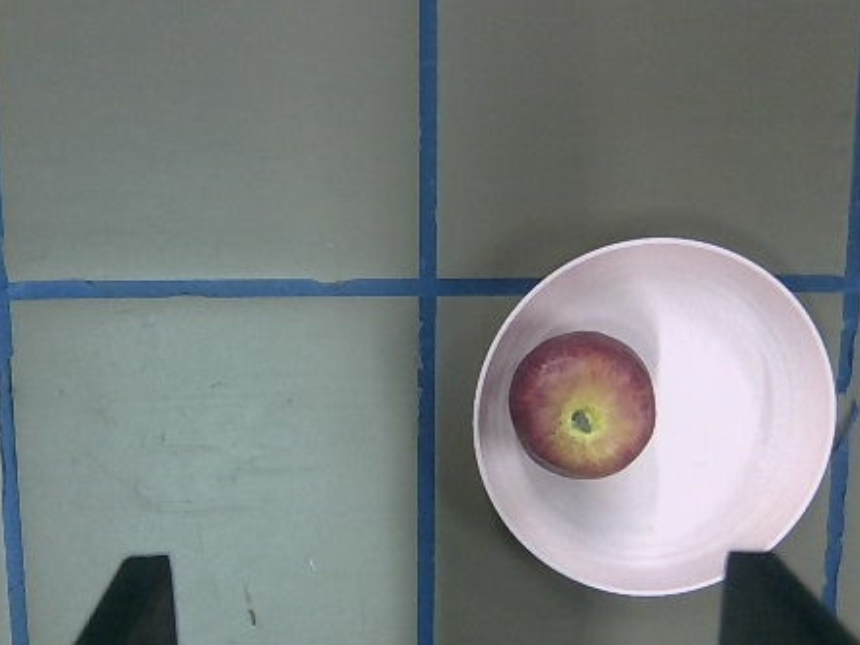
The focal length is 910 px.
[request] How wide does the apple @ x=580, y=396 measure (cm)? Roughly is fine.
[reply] about 7 cm
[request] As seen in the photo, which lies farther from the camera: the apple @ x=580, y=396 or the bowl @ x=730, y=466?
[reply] the bowl
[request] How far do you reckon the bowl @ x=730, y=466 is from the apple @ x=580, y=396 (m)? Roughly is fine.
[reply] about 0.13 m
